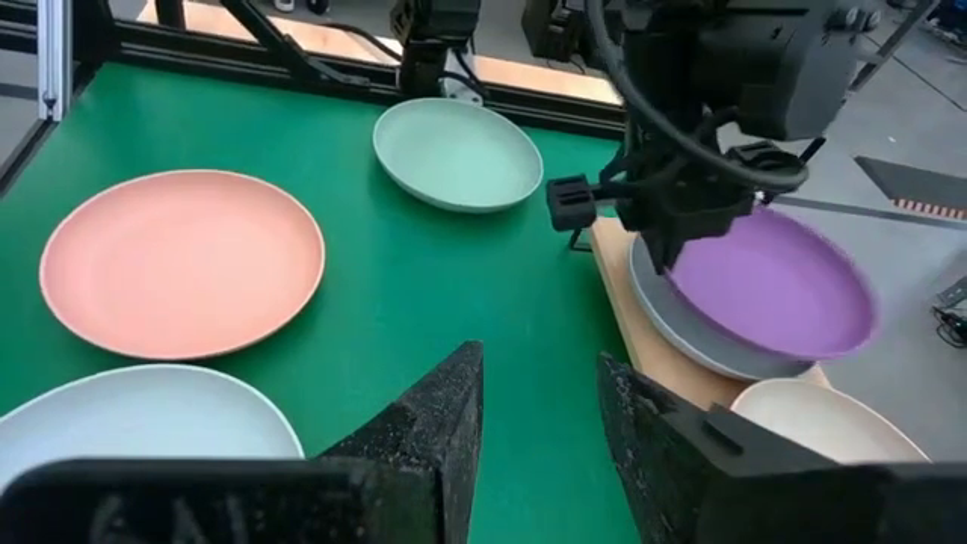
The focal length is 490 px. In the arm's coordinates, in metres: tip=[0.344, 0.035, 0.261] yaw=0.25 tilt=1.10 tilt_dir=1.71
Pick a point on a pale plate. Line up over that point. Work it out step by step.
Pale plate: at (824, 417)
Going straight down, the gripper lands: below the picture
Offset right in the picture ~ 0.287 m
Offset up in the picture ~ 0.102 m
Picture right, in the arm's axes = (cos(yaw), sin(yaw)) = (cos(0.25), sin(0.25)) = (0.969, 0.247)
Picture up, in the arm's axes = (-sin(yaw), cos(yaw)) = (-0.247, 0.969)
Move = offset right * picture right + offset up * picture up = 0.287 * (0.969, 0.247) + 0.102 * (-0.247, 0.969) = (0.253, 0.170) m
Target = tip + move = (0.344, 0.035) + (0.253, 0.170) = (0.597, 0.205) m
Length of the move = sqrt(0.253**2 + 0.170**2) = 0.305 m
Lined up before the move (within 0.02 m)? 0.305 >= 0.02, so no
